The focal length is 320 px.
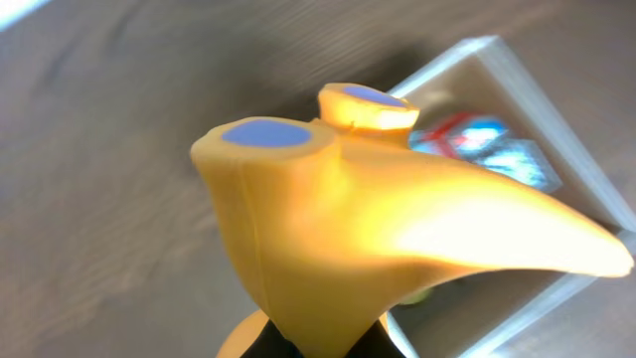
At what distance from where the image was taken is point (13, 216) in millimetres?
346

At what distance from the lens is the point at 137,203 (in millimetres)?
344

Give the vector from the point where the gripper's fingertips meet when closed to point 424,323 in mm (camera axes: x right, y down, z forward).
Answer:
(103, 107, 218)

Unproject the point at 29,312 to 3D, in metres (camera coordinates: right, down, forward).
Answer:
(-0.305, 0.139, 0.335)

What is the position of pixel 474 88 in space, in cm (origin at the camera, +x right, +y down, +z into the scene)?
(16.7, -9.9, 34.9)

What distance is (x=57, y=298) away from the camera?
0.335 m

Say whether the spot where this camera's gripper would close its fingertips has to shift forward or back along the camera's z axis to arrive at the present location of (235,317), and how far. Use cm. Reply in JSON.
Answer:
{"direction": "forward", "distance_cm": 23.4}

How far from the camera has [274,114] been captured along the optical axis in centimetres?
35.1

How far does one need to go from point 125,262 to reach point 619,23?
0.593 m

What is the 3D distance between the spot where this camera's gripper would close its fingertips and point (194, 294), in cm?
28.4

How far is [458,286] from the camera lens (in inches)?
12.69

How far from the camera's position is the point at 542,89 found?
1.135 ft

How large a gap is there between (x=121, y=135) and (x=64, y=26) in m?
0.150

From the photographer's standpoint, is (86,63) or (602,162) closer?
(602,162)

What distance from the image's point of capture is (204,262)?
0.336 meters

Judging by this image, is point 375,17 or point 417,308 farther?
point 375,17

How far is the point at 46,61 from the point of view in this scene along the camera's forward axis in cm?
36.3

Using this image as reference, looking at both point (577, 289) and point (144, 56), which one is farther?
point (144, 56)

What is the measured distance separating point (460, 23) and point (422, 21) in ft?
0.137

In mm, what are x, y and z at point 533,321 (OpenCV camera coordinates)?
(214, 143, 321)

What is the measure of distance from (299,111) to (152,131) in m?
0.163

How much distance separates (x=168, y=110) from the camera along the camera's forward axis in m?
0.354

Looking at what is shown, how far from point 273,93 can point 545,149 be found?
11.70 inches

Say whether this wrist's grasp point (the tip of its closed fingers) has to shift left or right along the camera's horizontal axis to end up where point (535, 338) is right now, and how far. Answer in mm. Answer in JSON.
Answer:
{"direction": "right", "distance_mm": 215}

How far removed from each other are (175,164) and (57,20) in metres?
0.223
